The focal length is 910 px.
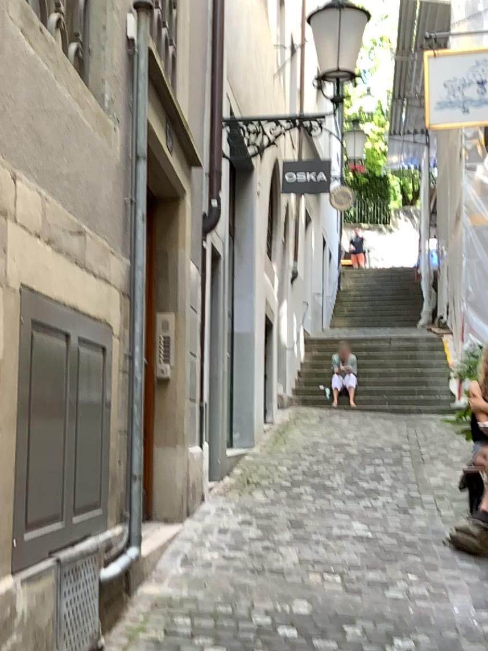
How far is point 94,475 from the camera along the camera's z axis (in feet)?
11.8

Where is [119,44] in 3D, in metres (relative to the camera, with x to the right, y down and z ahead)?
(-0.58, -1.31, 4.27)

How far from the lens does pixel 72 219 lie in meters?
3.31

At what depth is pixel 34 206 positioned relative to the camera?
9.47 ft

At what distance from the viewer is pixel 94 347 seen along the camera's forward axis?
3.64 metres

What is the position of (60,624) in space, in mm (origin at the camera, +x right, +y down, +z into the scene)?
(-625, 1017, 3008)

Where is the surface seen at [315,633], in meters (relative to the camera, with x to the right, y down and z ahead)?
(0.30, 1.29, 3.76)

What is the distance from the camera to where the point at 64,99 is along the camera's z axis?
3242 millimetres

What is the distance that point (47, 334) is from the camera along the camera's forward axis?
3025 mm

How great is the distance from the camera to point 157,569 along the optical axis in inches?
180

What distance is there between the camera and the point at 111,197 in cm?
390

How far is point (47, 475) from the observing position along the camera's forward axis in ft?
9.82
